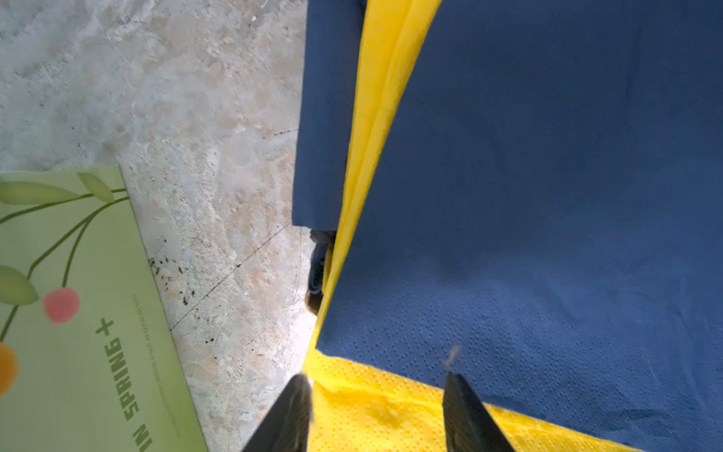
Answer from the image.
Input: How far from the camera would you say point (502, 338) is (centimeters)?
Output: Around 12.5 cm.
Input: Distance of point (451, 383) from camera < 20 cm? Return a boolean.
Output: true
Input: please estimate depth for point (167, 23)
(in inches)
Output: Somewhere near 6.3 in.
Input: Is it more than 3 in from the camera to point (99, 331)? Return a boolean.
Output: true
